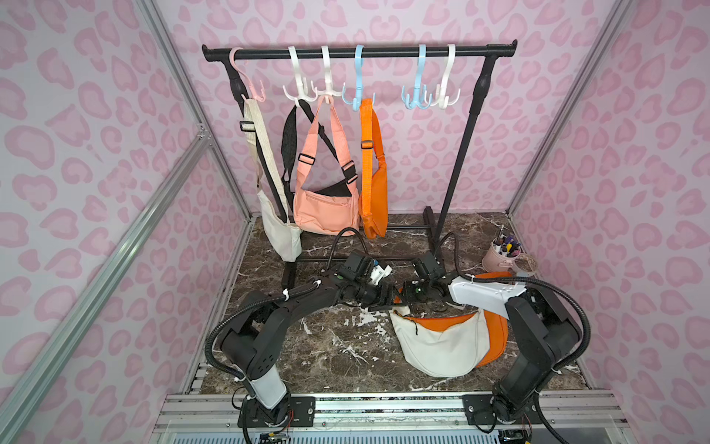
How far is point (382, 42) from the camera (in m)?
0.79
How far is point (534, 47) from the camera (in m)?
0.79
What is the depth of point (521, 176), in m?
1.13
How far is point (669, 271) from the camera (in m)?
0.64
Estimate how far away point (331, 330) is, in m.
0.90
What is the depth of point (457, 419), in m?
0.74
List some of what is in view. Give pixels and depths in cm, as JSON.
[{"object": "pink plastic hook", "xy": [232, 52], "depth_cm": 58.0}, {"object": "black garment rack", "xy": [227, 56], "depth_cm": 58.4}]
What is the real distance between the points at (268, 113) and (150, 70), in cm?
30.9
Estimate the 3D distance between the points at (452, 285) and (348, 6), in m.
0.77
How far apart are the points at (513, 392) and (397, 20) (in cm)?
97.9
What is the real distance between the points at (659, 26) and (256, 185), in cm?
110.8
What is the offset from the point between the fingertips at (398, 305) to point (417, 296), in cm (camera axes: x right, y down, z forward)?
5.8, -2.5, 0.8
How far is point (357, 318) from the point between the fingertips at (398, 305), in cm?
17.1
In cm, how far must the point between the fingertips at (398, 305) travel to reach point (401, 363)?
17.6
